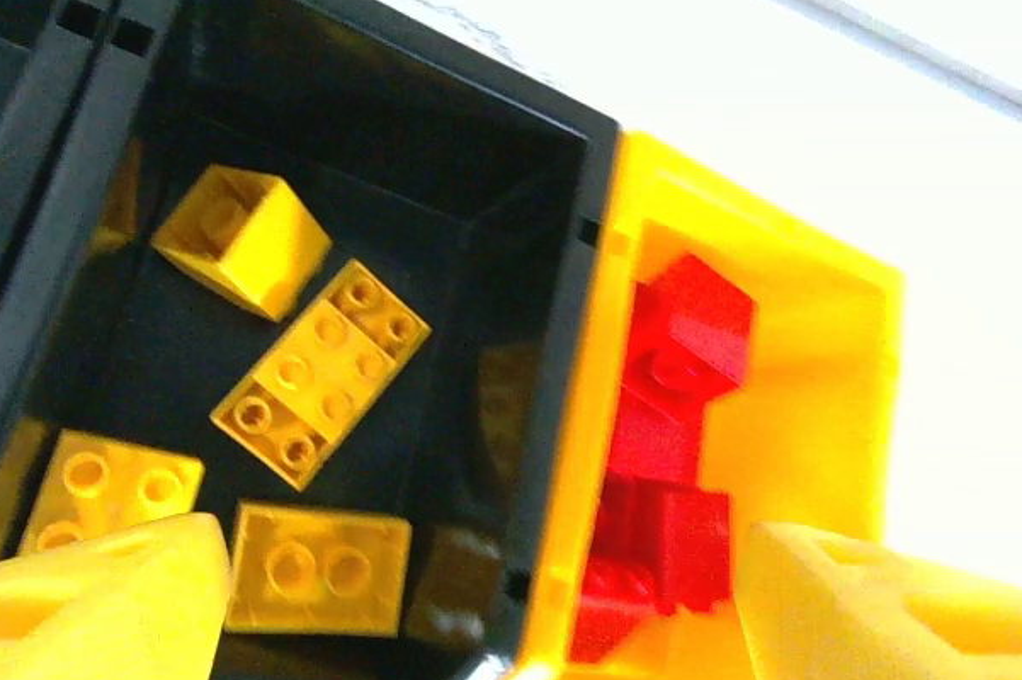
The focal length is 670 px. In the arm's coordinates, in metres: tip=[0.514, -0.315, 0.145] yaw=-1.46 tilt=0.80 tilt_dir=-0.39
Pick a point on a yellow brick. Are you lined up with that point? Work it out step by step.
Yellow brick: pixel (317, 570)
Spot straight below the gripper: (316, 501)
Offset right in the image ≈ -0.001 m
Offset up in the image ≈ -0.018 m
Image right, in the arm's axes = (cos(yaw), sin(yaw)) = (cos(-1.46), sin(-1.46)) = (0.111, -0.994)
Image up, in the arm's axes = (-sin(yaw), cos(yaw)) = (0.994, 0.111)
Move = offset right * image right + offset up * image up = -0.001 * (0.111, -0.994) + (-0.018) * (0.994, 0.111) = (-0.018, -0.001) m
Target = tip + move = (0.514, -0.315) + (-0.018, -0.001) = (0.496, -0.316) m
Length of the move = sqrt((-0.018)^2 + (-0.001)^2) = 0.018 m
Lined up (within 0.02 m)? 0.018 < 0.02, so yes
